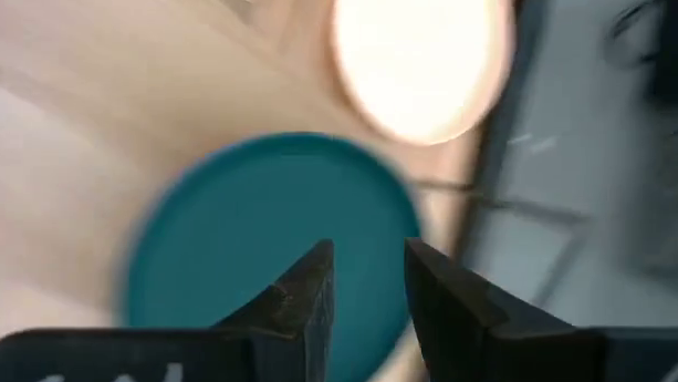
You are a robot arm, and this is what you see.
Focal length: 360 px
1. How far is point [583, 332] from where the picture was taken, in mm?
~39 millimetres
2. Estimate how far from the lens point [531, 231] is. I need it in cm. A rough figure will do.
~41 centimetres
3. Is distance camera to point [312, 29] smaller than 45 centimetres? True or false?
true
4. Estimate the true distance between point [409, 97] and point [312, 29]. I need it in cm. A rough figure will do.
~10 centimetres
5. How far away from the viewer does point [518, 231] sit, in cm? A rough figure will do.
~40 centimetres
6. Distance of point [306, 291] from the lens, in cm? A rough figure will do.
~7 centimetres
